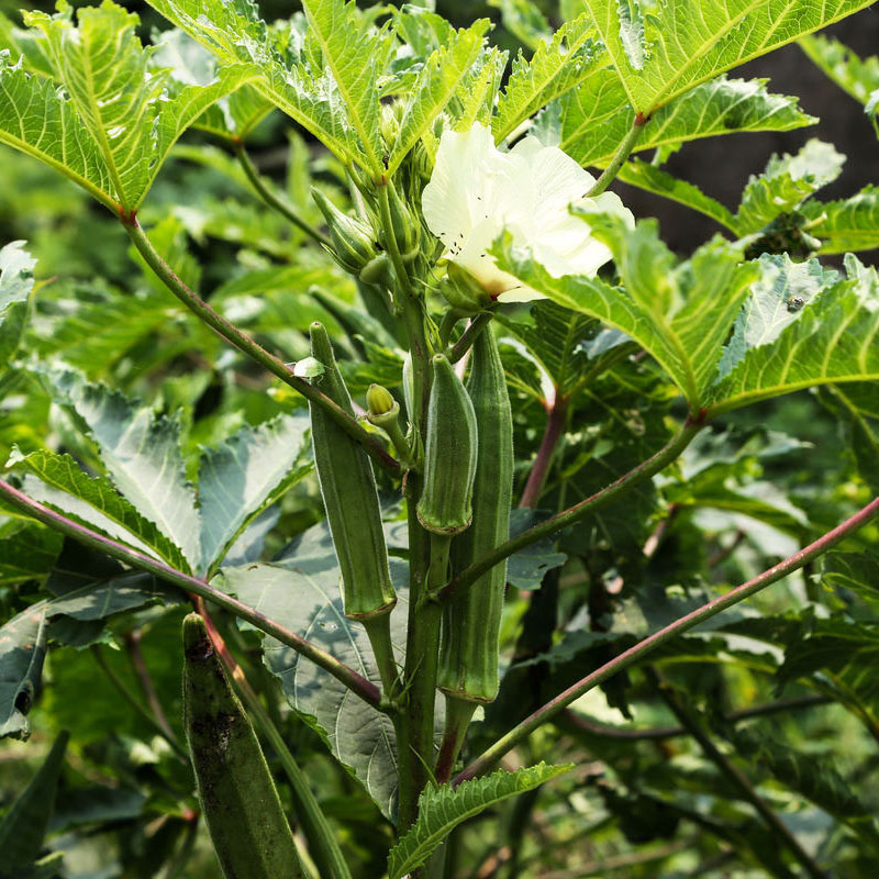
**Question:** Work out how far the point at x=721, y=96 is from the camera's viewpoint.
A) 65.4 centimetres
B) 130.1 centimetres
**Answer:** A) 65.4 centimetres

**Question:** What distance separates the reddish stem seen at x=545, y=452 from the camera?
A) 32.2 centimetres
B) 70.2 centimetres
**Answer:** B) 70.2 centimetres

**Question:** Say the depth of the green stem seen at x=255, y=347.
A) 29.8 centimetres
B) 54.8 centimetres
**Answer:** B) 54.8 centimetres

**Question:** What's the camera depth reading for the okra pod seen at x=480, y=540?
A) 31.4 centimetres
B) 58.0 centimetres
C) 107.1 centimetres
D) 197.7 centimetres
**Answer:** B) 58.0 centimetres

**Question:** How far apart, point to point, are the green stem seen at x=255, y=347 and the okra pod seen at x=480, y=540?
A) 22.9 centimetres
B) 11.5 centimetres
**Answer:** B) 11.5 centimetres

